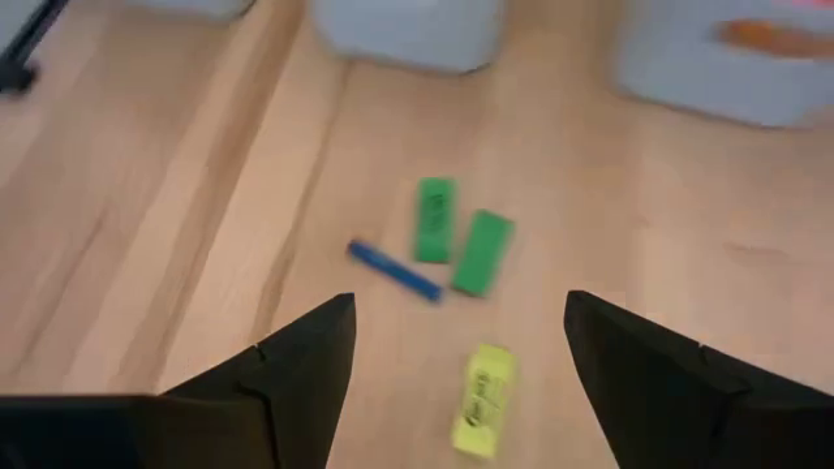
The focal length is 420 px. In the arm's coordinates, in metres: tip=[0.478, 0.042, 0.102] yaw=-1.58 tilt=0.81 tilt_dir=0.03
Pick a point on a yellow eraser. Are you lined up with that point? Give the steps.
Yellow eraser: at (476, 431)
Going straight down, the gripper lands at: (449, 370)
Gap right in the image ≈ 0.011 m
Gap up in the image ≈ -0.027 m
Image right, in the arm's axes = (cos(yaw), sin(yaw)) = (cos(-1.58), sin(-1.58)) = (-0.009, -1.000)
Image up, in the arm's axes = (-sin(yaw), cos(yaw)) = (1.000, -0.009)
Move = gap right · image right + gap up · image up = 0.011 · (-0.009, -1.000) + (-0.027) · (1.000, -0.009) = (-0.027, -0.011) m
Goal = tip + move = (0.478, 0.042) + (-0.027, -0.011) = (0.451, 0.031) m
Length of the move = √((-0.027)² + (-0.011)²) = 0.029 m
Lined up (within 0.02 m)? 0.029 ≥ 0.02, so no
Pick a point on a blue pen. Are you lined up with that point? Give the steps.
Blue pen: at (360, 249)
Going straight down, the gripper lands at: (449, 370)
Gap right in the image ≈ -0.046 m
Gap up in the image ≈ 0.063 m
Image right, in the arm's axes = (cos(yaw), sin(yaw)) = (cos(-1.58), sin(-1.58)) = (-0.009, -1.000)
Image up, in the arm's axes = (-sin(yaw), cos(yaw)) = (1.000, -0.009)
Move = gap right · image right + gap up · image up = -0.046 · (-0.009, -1.000) + 0.063 · (1.000, -0.009) = (0.063, 0.045) m
Goal = tip + move = (0.478, 0.042) + (0.063, 0.045) = (0.541, 0.087) m
Length of the move = √(0.063² + 0.045²) = 0.077 m
Lined up (within 0.02 m)? 0.077 ≥ 0.02, so no
